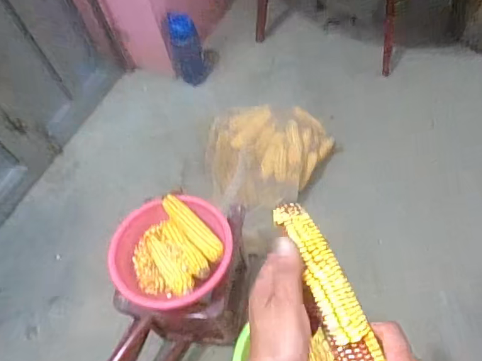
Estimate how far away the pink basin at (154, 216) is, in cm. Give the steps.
Endpoints: (107, 254), (232, 254)
True size ~ 30.5 cm
Size in pixels = 232 - 107 = 125 px
Focal length ~ 420 px
Depth = focal length * true size / size in pixels = 420 * 30.5 / 125 = 102.5 cm
